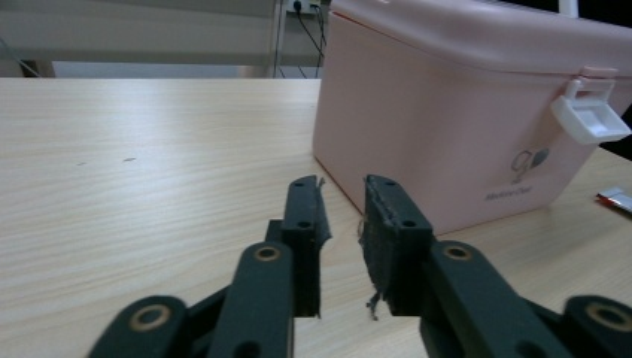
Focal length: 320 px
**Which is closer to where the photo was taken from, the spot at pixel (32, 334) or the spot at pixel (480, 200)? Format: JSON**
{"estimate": "spot at pixel (32, 334)"}

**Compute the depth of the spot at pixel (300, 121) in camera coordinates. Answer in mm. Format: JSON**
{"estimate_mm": 389}

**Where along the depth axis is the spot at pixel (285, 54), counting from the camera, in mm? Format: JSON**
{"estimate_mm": 1630}

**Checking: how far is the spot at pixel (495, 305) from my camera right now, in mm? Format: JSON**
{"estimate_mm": 54}

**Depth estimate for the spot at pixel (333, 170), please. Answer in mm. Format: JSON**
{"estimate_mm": 285}

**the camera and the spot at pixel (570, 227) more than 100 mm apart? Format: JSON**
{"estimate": true}

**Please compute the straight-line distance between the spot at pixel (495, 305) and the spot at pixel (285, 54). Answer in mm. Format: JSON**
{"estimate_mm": 1713}

